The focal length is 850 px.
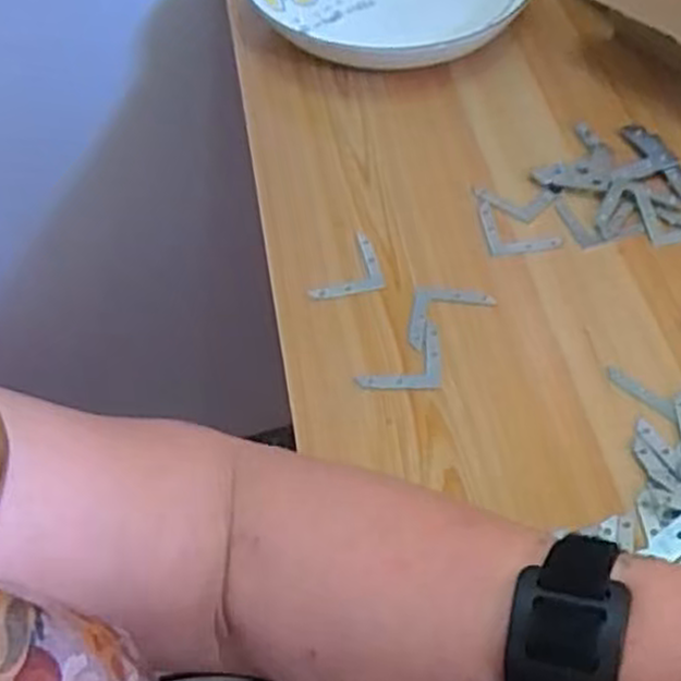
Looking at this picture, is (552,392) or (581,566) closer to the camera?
(581,566)

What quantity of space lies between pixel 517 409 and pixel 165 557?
193 mm

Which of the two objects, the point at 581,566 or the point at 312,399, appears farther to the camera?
the point at 312,399

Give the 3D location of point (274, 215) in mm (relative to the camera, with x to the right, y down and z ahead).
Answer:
(-37, -72, 506)

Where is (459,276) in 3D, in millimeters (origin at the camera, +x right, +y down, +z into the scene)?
(65, -35, 467)

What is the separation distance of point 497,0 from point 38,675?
57.3cm

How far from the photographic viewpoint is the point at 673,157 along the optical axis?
0.52 metres

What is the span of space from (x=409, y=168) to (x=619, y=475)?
239 mm

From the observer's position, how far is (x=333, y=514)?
29.9 cm

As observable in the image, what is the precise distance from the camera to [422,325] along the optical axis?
1.443ft

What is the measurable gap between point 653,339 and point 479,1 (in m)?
0.33

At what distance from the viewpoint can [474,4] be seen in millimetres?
642

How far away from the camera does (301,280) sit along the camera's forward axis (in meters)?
0.47

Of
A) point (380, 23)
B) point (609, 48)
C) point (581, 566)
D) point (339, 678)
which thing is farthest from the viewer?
point (380, 23)

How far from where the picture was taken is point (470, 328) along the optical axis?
43.9cm

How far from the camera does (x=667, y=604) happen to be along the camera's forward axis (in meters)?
0.25

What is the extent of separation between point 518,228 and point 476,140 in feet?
0.25

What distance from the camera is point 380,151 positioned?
21.27 inches

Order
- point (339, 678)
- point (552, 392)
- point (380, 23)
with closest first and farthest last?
point (339, 678)
point (552, 392)
point (380, 23)

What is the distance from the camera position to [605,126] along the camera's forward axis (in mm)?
544

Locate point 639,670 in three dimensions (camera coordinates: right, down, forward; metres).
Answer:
(0.091, 0.100, 0.247)

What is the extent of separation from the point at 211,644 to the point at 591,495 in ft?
0.57

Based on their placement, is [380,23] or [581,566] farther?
[380,23]
